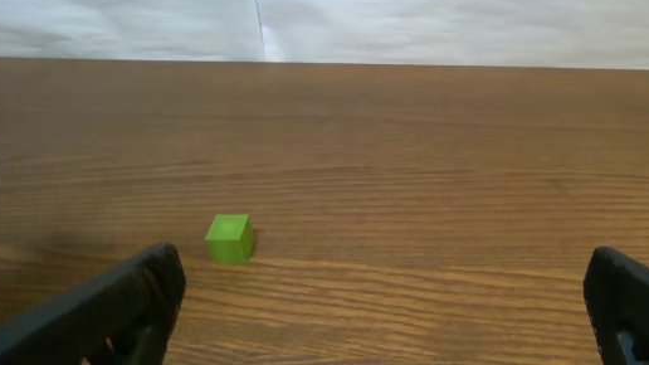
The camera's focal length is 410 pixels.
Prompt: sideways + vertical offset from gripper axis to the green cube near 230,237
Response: Left: 11.6 centimeters; down: 13.4 centimeters.

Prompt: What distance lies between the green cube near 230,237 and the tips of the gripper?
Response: 24.0 centimeters.

